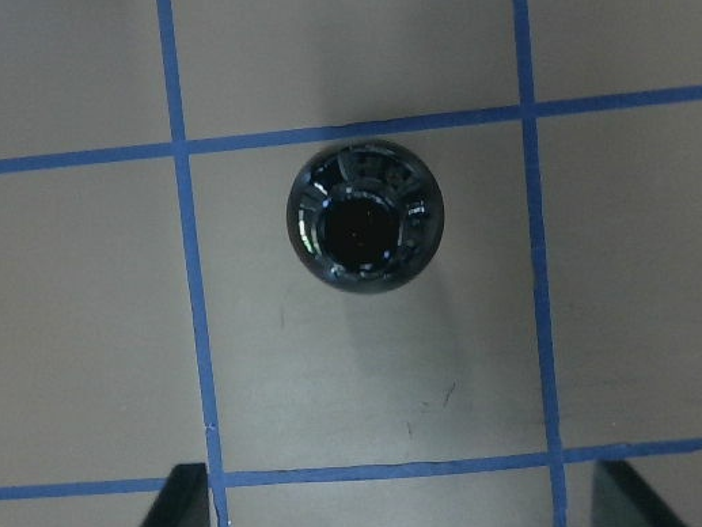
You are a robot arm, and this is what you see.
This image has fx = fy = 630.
1. Check: the surface at <234, 417> nearer than 0.9m to camera? Reply YES or NO.
YES
2. How much distance lies between the surface at <652, 97> and the surface at <128, 462>, point to point (m)?
0.447m
3. Let me know the depth of the surface at <583, 105>. Use m.
0.419m
4. how far away is the surface at <139, 275> from the camera in this shot
Use m.
0.447m
5. What's the z-distance of the surface at <128, 462> from the camera (m)?
0.462m
6. How far off is the surface at <220, 136> from whoever took this picture (m)?
0.433m
7. Camera-to-surface at <652, 97> range (m)?
0.416m
